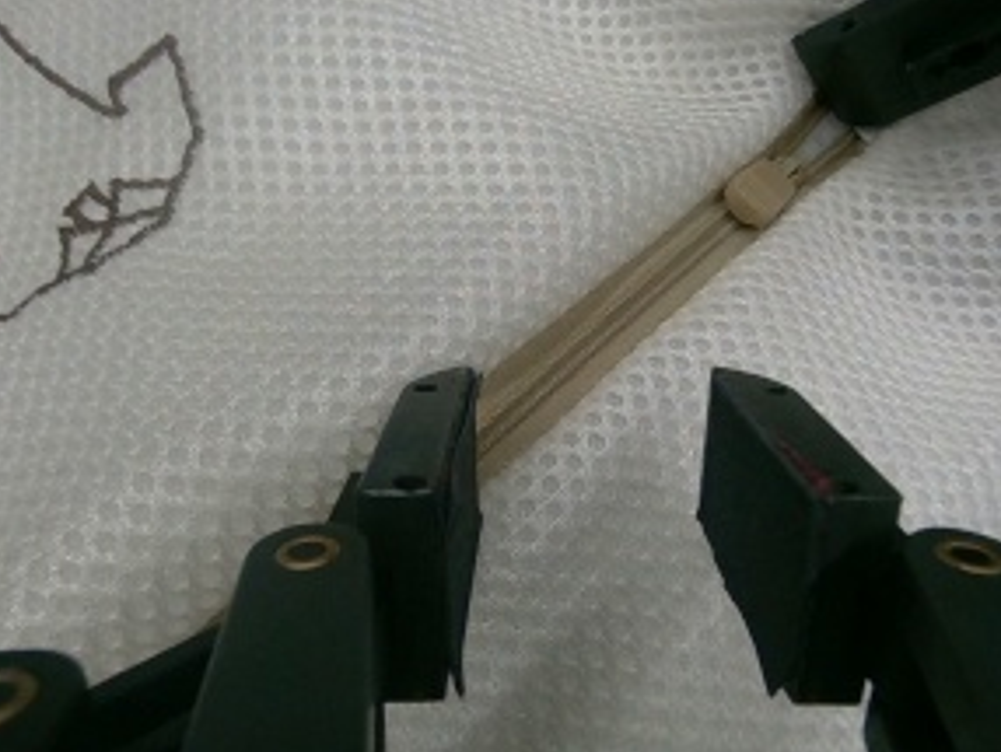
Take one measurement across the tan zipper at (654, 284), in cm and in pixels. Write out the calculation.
Actual size ≈ 1.3 cm
Edges: (632, 259), (676, 309)
Size in pixels = sqrt((676 - 632)^2 + (309 - 259)^2) = 67 px
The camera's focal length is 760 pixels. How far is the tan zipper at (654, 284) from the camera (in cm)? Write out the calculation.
Distance from the camera = focal length * actual size / size in pixels = 760 * 1.3 / 67 = 14.7 cm
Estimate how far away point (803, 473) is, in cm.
7.8
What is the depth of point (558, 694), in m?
0.11
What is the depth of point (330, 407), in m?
0.11
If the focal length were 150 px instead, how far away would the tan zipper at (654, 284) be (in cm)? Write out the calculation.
Distance from the camera = focal length * actual size / size in pixels = 150 * 1.3 / 67 = 2.9 cm
